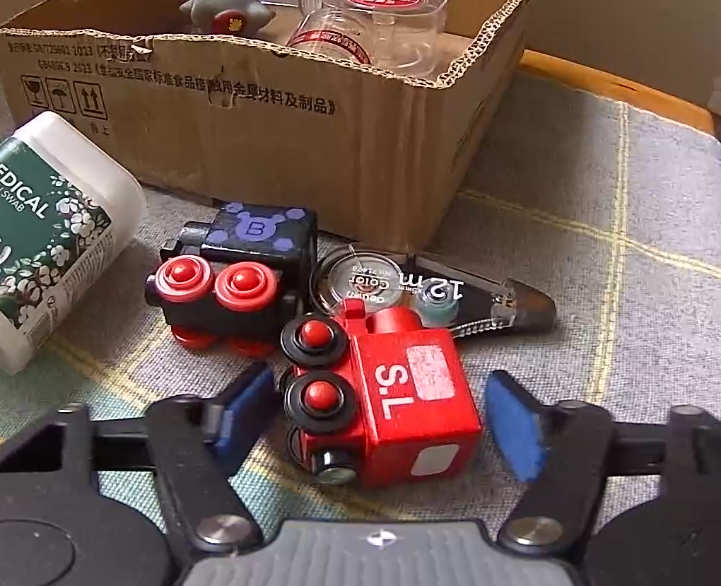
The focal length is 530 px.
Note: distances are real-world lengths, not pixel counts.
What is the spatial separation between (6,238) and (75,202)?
30 mm

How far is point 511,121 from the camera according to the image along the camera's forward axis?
0.957 feet

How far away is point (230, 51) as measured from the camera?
0.167 metres

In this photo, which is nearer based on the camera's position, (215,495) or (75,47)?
(215,495)

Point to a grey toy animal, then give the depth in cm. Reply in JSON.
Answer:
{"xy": [230, 6], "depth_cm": 28.1}

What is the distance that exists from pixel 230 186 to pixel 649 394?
0.185 meters

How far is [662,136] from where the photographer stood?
296mm

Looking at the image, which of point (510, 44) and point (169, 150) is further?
point (510, 44)

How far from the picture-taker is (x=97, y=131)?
0.225m

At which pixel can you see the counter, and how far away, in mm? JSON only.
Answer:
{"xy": [611, 209], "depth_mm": 239}

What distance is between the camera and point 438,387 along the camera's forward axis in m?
0.139

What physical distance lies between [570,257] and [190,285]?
0.506 feet

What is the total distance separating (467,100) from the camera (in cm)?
18.9

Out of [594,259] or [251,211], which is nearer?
[251,211]

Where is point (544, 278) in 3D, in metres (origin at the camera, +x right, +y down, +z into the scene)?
(0.075, -0.005, 0.205)

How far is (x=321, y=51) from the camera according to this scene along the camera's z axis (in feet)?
0.696

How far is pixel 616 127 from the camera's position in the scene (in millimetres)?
299

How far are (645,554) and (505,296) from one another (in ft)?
0.451

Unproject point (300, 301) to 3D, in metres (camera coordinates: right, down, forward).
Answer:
(-0.020, 0.003, 0.173)
